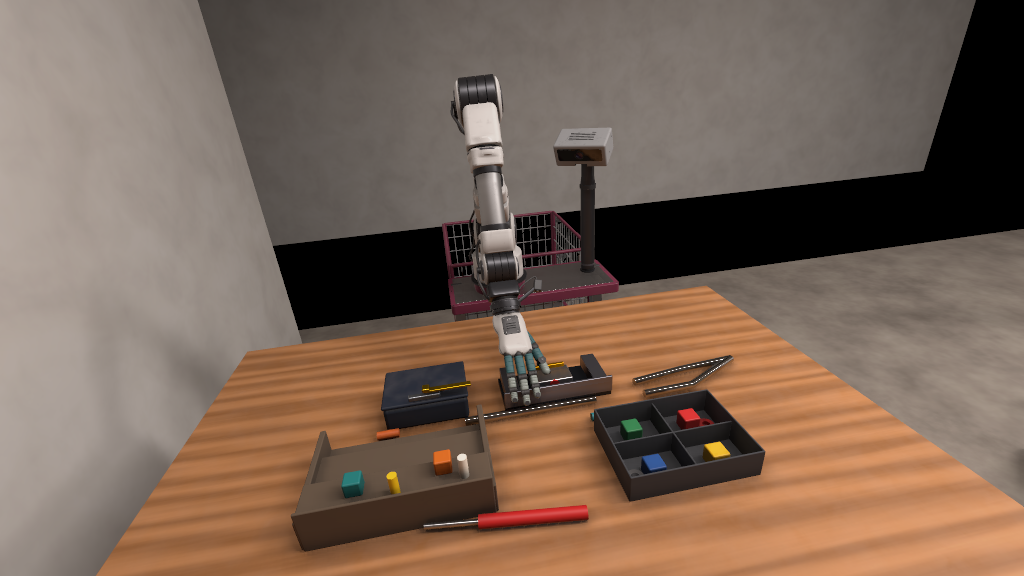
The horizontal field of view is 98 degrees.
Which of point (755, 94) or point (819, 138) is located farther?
point (819, 138)

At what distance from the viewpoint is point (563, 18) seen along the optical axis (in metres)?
4.52

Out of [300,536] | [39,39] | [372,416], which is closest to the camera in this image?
[300,536]

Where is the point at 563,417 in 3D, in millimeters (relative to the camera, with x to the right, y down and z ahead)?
(99, 249, 863)

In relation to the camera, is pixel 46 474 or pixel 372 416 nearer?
pixel 372 416

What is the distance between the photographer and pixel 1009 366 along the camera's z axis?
87.44 inches

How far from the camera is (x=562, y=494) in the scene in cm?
70.3

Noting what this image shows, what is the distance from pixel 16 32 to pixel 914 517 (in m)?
2.13

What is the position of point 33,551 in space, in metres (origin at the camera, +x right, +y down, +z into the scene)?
(-1.071, 0.590, 1.005)

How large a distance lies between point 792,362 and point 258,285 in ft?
7.86

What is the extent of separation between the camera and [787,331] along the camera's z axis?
2647 mm

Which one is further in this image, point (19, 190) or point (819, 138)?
point (819, 138)

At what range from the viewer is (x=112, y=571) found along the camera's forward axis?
0.64 m

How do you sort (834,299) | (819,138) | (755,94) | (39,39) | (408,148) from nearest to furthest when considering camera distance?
(39,39)
(834,299)
(408,148)
(755,94)
(819,138)

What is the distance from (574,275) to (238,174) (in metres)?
1.90

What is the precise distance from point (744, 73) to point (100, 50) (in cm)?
560.6

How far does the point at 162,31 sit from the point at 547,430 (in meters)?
2.17

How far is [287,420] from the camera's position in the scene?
0.91 m

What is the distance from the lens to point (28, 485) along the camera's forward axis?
1.01 m

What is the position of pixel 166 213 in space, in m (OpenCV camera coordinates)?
(-1.276, -0.275, 1.658)

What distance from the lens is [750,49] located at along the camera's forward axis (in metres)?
4.97

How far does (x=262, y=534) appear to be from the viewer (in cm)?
67.5

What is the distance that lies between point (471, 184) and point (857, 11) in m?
4.72
